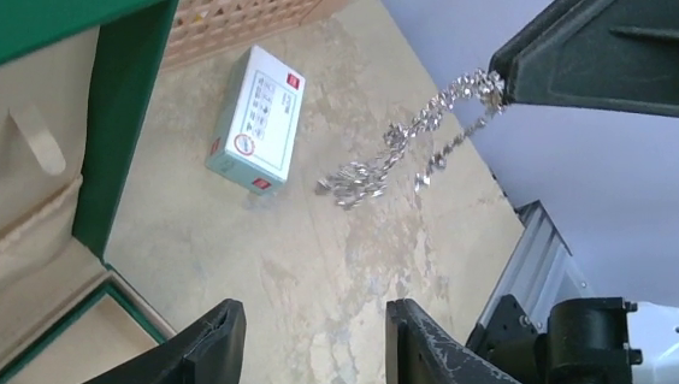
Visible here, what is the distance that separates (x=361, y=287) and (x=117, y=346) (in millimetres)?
237

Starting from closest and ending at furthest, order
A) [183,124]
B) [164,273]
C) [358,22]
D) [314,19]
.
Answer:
[164,273] < [183,124] < [314,19] < [358,22]

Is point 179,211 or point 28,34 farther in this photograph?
point 179,211

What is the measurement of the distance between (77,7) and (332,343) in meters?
0.34

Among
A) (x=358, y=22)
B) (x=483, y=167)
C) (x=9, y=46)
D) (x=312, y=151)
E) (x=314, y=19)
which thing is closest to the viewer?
(x=9, y=46)

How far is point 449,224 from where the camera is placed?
0.59 metres

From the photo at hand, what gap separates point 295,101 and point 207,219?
12.9cm

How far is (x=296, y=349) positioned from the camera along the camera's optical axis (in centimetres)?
39.2

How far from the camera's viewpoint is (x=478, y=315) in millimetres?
562

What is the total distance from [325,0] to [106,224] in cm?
35.2

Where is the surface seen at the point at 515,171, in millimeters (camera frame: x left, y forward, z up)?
(-252, 737, 29)

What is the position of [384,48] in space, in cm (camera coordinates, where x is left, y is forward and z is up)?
(-5.5, 63.4, 17.2)

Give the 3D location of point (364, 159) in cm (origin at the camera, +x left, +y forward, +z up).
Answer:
(-2.6, 53.1, 3.2)

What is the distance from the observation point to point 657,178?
25.21 inches

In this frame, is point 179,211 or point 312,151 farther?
point 312,151

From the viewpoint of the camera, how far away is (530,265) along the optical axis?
667 mm

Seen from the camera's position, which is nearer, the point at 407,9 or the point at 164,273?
the point at 164,273

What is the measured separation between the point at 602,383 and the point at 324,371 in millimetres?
233

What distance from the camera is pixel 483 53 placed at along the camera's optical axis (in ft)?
2.25

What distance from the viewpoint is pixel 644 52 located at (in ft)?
0.54

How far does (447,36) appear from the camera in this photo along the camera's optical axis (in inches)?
27.52

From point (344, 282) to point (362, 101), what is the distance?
21.1cm

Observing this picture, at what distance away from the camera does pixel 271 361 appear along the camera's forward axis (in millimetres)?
374
